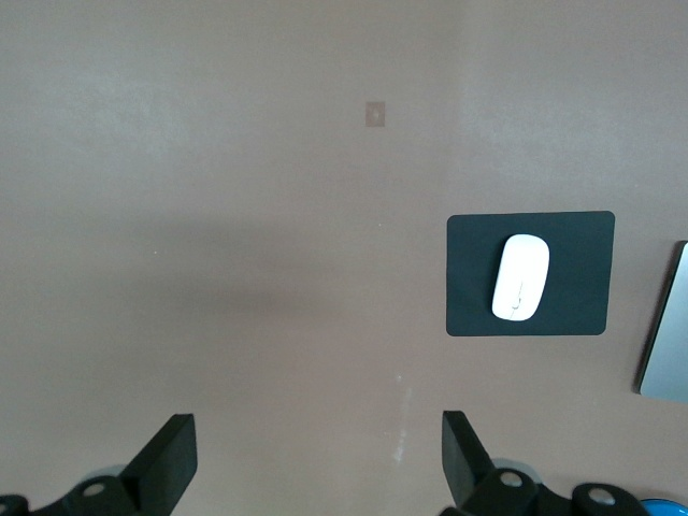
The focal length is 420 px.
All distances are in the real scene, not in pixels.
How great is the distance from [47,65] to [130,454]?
0.560 metres

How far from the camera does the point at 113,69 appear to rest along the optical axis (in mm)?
526

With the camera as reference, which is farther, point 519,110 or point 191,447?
point 519,110

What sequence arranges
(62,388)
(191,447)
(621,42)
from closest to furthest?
(191,447), (621,42), (62,388)

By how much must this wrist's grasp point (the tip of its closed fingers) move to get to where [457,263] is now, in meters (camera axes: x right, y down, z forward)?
(0.153, -0.061, 0.376)

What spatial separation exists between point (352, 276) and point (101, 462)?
0.494 m

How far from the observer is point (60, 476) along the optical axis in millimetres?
652

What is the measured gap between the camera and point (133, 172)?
550 mm

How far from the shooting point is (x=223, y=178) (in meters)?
0.542

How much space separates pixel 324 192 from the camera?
53.6 centimetres

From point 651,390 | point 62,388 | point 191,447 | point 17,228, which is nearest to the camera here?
point 191,447

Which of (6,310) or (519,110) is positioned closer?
(519,110)

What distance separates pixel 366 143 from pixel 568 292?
32.3cm

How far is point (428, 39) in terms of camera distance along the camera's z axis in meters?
0.491

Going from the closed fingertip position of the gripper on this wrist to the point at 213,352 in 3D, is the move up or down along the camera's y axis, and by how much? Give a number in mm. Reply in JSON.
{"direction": "down", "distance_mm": 65}

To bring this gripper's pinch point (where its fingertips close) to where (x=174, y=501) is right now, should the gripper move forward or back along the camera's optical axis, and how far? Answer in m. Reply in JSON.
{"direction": "back", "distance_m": 0.035}

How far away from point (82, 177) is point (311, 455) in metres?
0.503

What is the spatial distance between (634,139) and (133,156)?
24.73 inches

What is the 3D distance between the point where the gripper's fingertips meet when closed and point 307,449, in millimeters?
495

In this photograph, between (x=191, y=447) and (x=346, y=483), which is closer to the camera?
(x=191, y=447)

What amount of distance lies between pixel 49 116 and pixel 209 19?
249 mm

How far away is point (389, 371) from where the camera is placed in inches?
22.68

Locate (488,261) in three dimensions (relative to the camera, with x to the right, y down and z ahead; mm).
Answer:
(182, -1, 537)

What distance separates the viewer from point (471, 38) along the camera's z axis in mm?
487

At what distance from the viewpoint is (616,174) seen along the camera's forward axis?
19.84 inches

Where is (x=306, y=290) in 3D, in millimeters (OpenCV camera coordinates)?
(-54, 38, 563)

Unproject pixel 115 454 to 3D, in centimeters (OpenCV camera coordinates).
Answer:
(-35.7, 29.5, 63.6)
